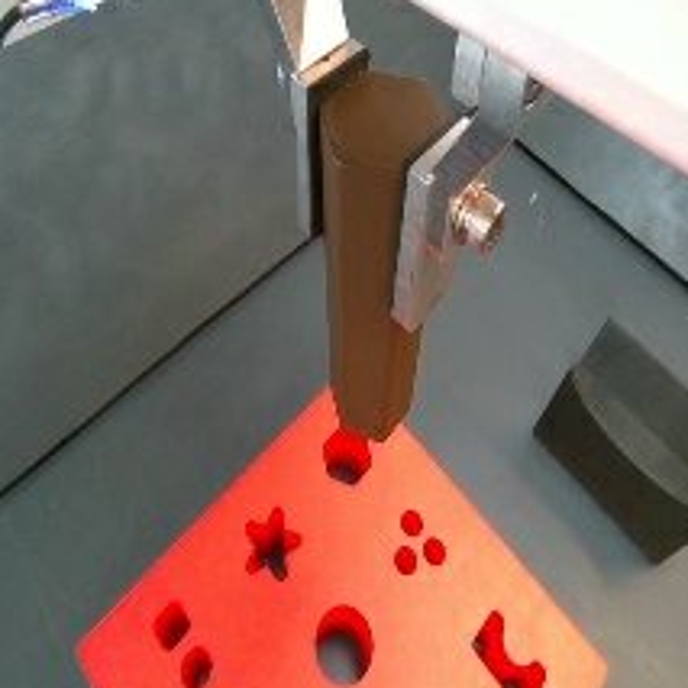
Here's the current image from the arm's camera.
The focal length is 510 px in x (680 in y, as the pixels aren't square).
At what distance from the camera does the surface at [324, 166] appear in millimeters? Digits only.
135
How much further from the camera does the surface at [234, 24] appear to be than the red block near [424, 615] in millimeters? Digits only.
124
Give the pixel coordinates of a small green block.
Not in view.
